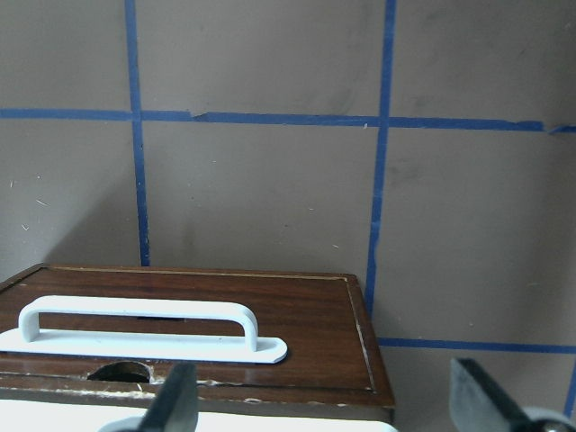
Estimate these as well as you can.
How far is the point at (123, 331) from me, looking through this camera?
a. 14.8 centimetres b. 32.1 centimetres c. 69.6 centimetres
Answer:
b. 32.1 centimetres
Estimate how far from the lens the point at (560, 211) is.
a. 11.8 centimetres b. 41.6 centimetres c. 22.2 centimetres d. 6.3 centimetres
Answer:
b. 41.6 centimetres
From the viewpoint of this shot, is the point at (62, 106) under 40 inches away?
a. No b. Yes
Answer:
b. Yes
